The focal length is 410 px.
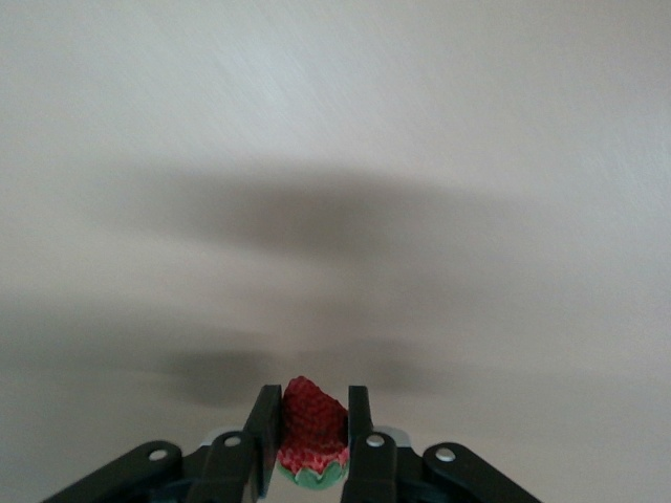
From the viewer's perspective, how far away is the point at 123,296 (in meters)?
0.180

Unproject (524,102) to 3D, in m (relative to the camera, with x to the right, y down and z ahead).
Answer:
(0.079, -0.066, 0.172)

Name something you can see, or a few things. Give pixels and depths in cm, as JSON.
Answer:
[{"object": "red strawberry", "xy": [311, 423], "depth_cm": 14.2}]

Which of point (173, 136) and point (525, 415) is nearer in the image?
point (173, 136)

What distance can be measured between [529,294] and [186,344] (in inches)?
6.52

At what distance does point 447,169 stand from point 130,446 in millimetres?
201

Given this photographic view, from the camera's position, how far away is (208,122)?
0.164m

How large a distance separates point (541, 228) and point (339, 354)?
0.368ft

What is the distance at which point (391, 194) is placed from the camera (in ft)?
0.585

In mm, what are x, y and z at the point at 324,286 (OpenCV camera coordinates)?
(-7, 14, 187)

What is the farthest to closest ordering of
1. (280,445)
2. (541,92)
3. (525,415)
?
(525,415), (541,92), (280,445)

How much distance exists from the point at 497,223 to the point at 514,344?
63 millimetres

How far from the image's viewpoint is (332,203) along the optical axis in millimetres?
177

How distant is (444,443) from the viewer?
112mm

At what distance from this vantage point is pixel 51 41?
0.152 metres

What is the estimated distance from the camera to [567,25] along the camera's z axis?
0.544 feet

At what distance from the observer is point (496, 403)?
0.211m
